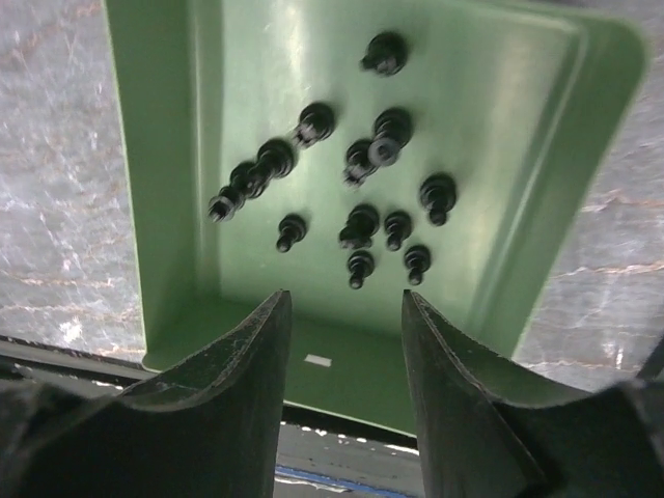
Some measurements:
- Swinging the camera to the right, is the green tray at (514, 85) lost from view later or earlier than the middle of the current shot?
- Later.
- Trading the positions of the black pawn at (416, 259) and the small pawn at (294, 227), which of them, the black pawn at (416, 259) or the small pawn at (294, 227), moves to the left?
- The black pawn.
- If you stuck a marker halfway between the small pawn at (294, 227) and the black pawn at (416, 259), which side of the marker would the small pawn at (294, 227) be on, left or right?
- Left.
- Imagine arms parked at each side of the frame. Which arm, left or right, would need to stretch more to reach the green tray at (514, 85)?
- Left.
